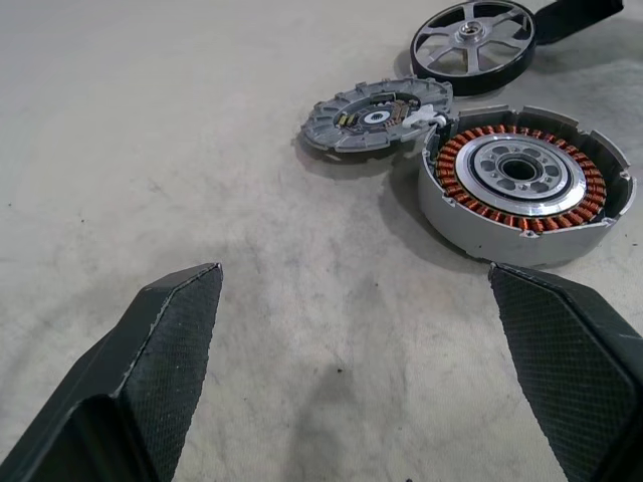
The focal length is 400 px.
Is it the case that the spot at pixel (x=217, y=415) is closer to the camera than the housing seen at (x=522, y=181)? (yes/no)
yes
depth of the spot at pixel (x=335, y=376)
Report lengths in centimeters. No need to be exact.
16 centimeters
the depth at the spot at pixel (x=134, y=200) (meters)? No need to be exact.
0.23 meters
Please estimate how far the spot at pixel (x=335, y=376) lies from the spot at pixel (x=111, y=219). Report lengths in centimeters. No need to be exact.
15 centimeters
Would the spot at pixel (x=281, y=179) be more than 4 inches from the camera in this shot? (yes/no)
yes
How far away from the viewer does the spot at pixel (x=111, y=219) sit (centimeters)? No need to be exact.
22 centimeters
